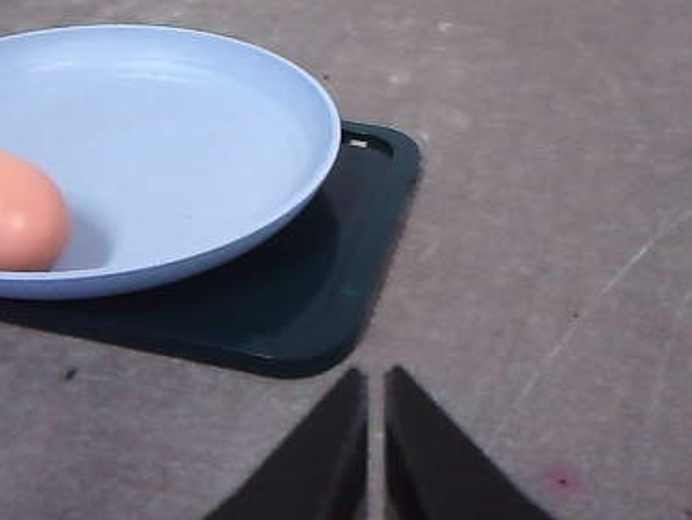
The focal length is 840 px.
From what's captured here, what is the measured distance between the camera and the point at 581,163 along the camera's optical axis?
0.40 meters

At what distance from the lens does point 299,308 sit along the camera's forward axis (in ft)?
0.99

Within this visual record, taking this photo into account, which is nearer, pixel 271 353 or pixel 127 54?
pixel 271 353

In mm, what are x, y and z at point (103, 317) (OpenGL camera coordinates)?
(-82, -19, -292)

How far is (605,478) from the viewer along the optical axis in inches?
10.19

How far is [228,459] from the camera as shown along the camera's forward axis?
0.848ft

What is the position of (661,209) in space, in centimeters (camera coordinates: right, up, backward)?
(14.0, 2.2, -37.2)

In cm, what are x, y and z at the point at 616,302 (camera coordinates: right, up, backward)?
(10.3, -1.6, -32.2)

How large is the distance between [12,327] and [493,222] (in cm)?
19.2

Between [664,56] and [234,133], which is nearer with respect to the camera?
[234,133]

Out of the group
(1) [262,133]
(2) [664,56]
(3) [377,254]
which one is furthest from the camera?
(2) [664,56]

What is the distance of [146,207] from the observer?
34.1 centimetres

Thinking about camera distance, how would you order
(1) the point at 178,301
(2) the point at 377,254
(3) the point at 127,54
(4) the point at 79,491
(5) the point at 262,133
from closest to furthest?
(4) the point at 79,491 → (1) the point at 178,301 → (2) the point at 377,254 → (5) the point at 262,133 → (3) the point at 127,54

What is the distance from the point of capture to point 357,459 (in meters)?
0.10

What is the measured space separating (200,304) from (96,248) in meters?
0.05

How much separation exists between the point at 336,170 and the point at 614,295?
131 millimetres

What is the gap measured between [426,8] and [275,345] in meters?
0.34

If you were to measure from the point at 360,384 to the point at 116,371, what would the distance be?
0.602ft

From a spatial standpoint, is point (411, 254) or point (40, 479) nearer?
point (40, 479)

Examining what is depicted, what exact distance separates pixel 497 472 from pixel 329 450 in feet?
0.06

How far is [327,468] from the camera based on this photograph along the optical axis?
93 mm

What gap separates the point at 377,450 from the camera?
261 millimetres

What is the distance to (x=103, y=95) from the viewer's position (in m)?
0.40
